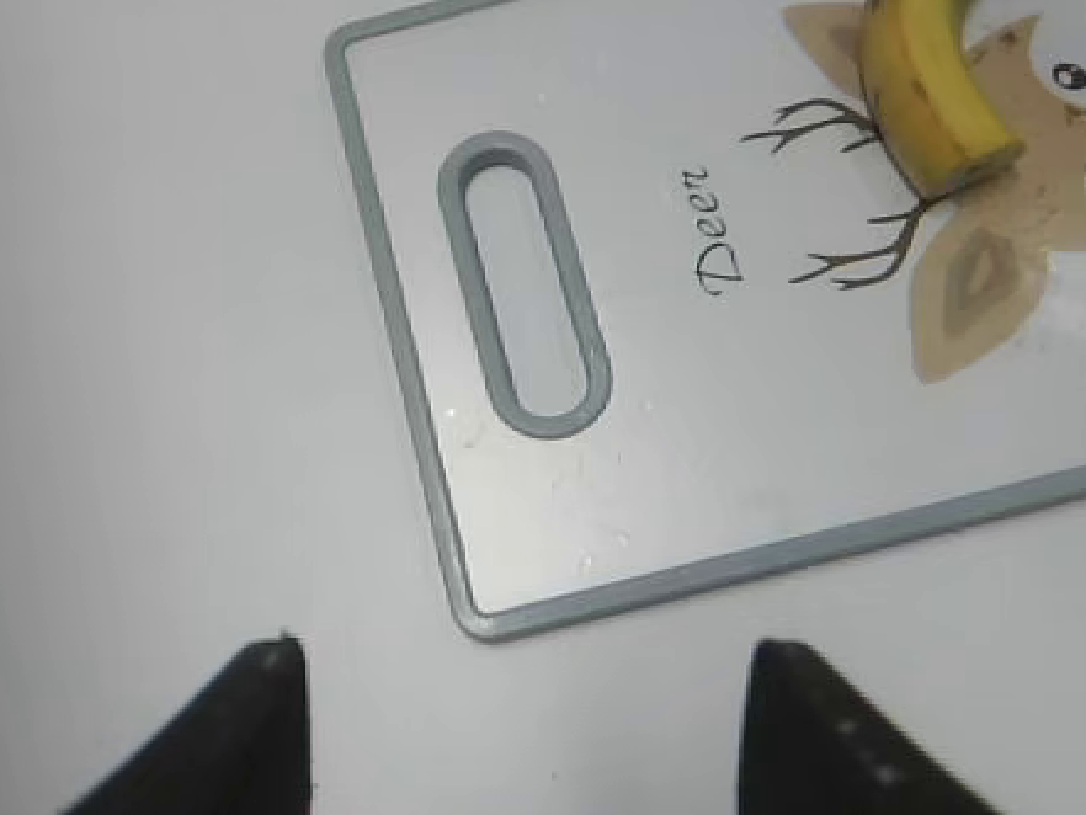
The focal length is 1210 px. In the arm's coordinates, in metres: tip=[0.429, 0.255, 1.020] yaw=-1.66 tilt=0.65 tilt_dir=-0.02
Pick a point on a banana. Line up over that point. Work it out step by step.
Banana: at (949, 141)
Going straight down, the gripper lands at: (545, 763)
Gap right in the image: about 0.123 m
Gap up in the image: about 0.184 m
Image right, in the arm's axes = (cos(yaw), sin(yaw)) = (cos(-1.66), sin(-1.66)) = (-0.089, -0.996)
Image up, in the arm's axes = (-sin(yaw), cos(yaw)) = (0.996, -0.089)
Move = gap right * image right + gap up * image up = 0.123 * (-0.089, -0.996) + 0.184 * (0.996, -0.089) = (0.172, -0.139) m
Target = tip + move = (0.429, 0.255) + (0.172, -0.139) = (0.601, 0.116) m
Length of the move = sqrt(0.172^2 + (-0.139)^2) = 0.221 m
Lined up before the move (within 0.02 m)? 0.221 >= 0.02, so no
